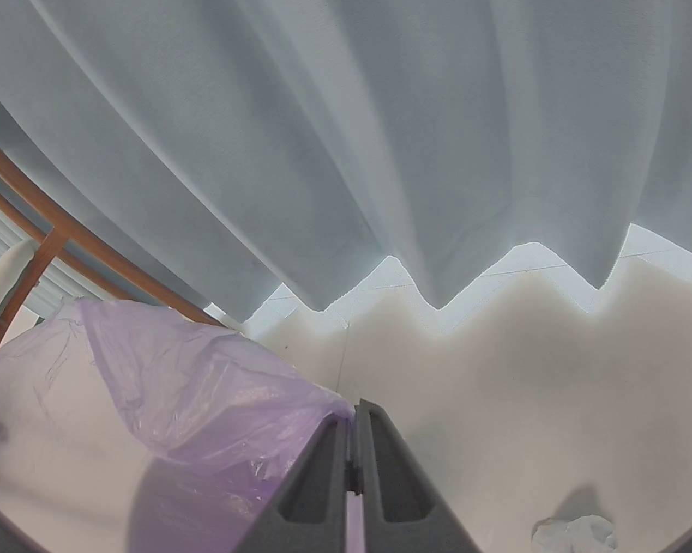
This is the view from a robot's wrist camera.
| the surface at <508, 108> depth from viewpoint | 0.240 metres |
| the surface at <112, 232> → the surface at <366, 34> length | 0.447 metres |
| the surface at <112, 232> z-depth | 0.366 metres |
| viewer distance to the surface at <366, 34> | 0.155 metres |
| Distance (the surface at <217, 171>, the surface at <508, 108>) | 0.321 metres |
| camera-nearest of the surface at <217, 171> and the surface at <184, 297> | the surface at <217, 171> |
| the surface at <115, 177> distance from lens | 0.319 metres |
